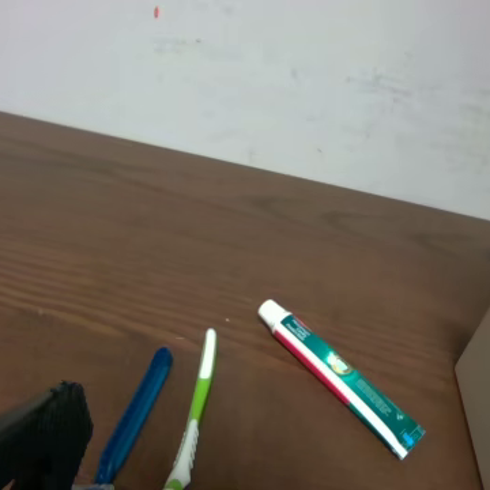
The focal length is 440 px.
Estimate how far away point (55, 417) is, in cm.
8.2
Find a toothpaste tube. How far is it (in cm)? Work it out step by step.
Location: (391, 423)
Edge pixels: (265, 301), (413, 446)
Size in pixels = √((413 - 265)² + (446 - 301)²) = 207 px
Physical size ≈ 14.5 cm
Distance = focal length × physical size / size in pixels = 440 × 14.5 / 207 = 30.8 cm
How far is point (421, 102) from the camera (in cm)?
54.7
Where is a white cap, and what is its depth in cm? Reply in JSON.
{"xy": [271, 312], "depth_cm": 34.1}
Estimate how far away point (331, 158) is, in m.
0.60
